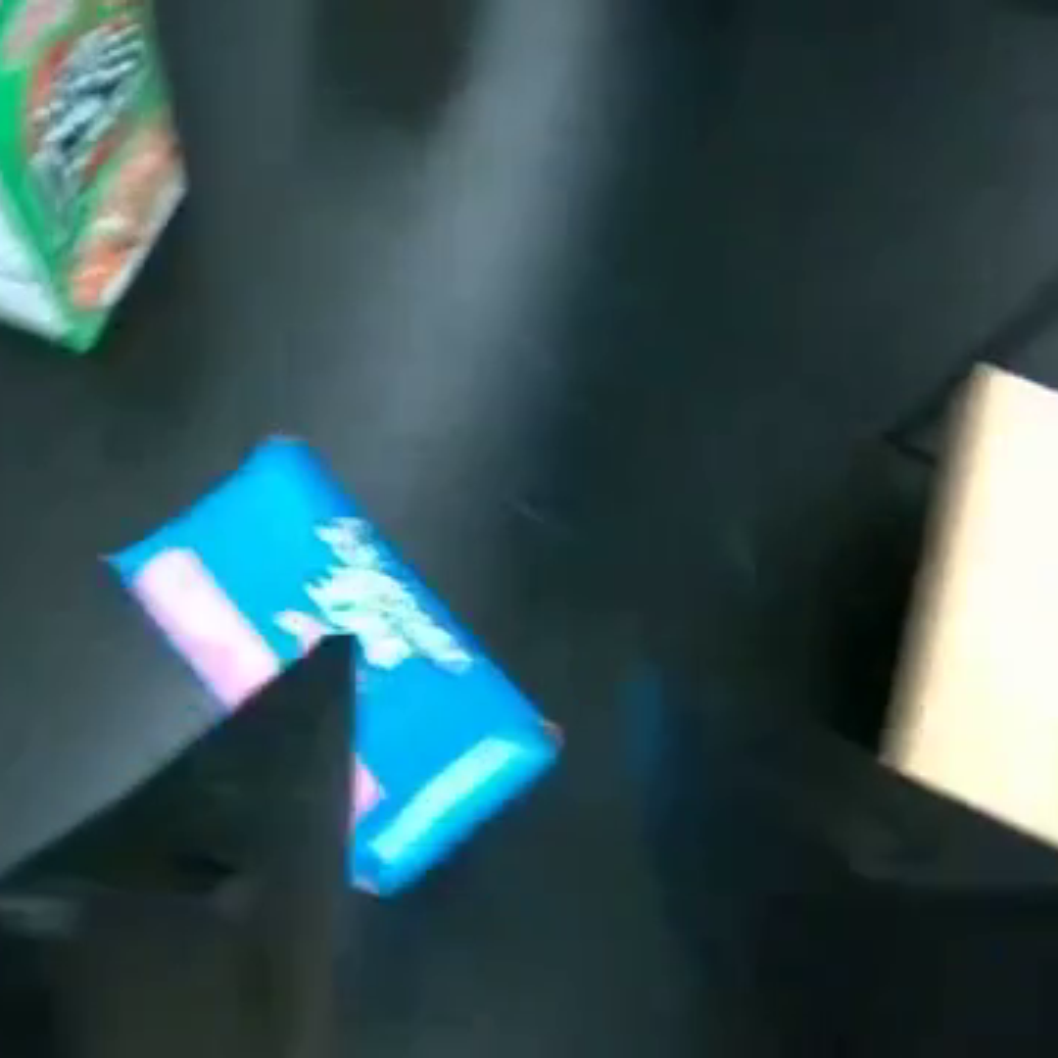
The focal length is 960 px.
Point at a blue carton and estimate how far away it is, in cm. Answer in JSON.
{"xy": [265, 571], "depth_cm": 16.5}
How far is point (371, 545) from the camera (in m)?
0.171
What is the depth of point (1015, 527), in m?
0.278
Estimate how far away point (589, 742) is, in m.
0.287
